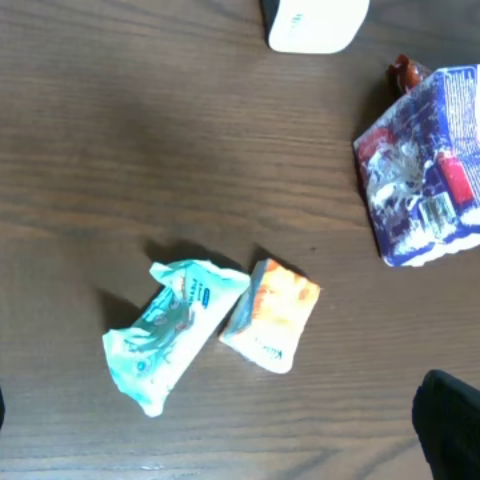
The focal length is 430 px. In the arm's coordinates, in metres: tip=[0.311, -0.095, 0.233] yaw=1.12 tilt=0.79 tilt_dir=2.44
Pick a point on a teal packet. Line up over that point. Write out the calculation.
Teal packet: at (154, 348)
Where the gripper would land: (131, 380)
Offset right in the picture ≈ 0.014 m
Offset up in the picture ≈ 0.021 m
Picture right, in the arm's axes = (cos(yaw), sin(yaw)) = (cos(1.12), sin(1.12)) = (0.436, 0.900)
Picture up, in the arm's axes = (-sin(yaw), cos(yaw)) = (-0.900, 0.436)
Move = offset right * picture right + offset up * picture up = 0.014 * (0.436, 0.900) + 0.021 * (-0.900, 0.436) = (-0.013, 0.022) m
Goal = tip + move = (0.311, -0.095) + (-0.013, 0.022) = (0.298, -0.073) m
Distance to move = sqrt((-0.013)^2 + 0.022^2) = 0.026 m
Lined up already (within 0.02 m)? 0.026 >= 0.02, so no
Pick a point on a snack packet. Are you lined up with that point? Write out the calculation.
Snack packet: at (272, 312)
Where the gripper would land: (131, 380)
Offset right in the picture ≈ 0.101 m
Offset up in the picture ≈ 0.049 m
Picture right, in the arm's axes = (cos(yaw), sin(yaw)) = (cos(1.12), sin(1.12)) = (0.436, 0.900)
Picture up, in the arm's axes = (-sin(yaw), cos(yaw)) = (-0.900, 0.436)
Move = offset right * picture right + offset up * picture up = 0.101 * (0.436, 0.900) + 0.049 * (-0.900, 0.436) = (0.000, 0.112) m
Goal = tip + move = (0.311, -0.095) + (0.000, 0.112) = (0.311, 0.017) m
Distance to move = sqrt(0.000^2 + 0.112^2) = 0.112 m
Lined up (within 0.02 m)? 0.112 >= 0.02, so no
